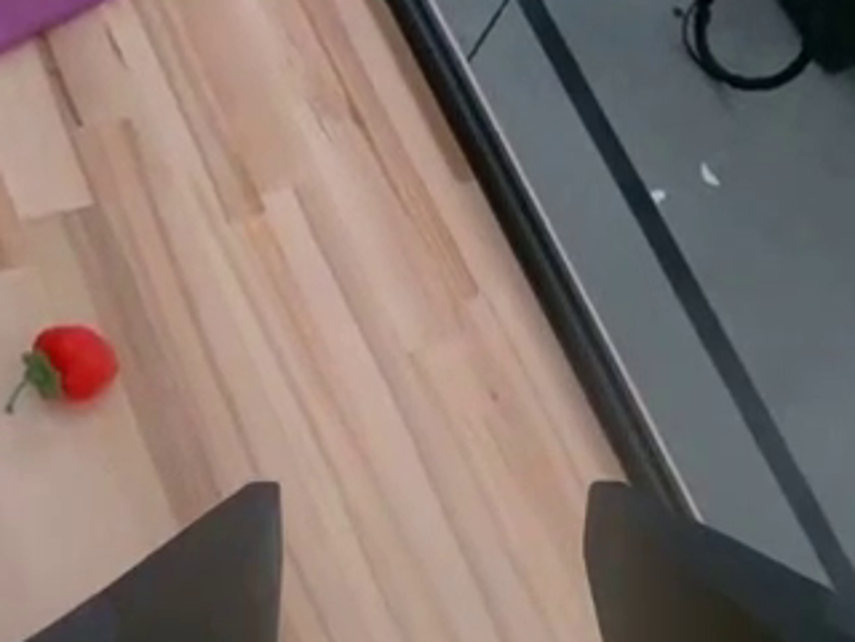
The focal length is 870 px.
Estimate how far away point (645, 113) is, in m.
1.95
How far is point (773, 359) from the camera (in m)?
1.86
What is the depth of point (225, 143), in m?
0.54
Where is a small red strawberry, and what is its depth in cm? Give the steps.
Position in the image: (70, 359)
Edge pixels: (25, 369), (115, 357)
Size in pixels = √((115 − 25)² + (369 − 357)²) = 91 px
Actual size ≈ 4.4 cm
Depth = focal length × actual size ÷ size in pixels = 870 × 4.4 ÷ 91 = 42.1 cm
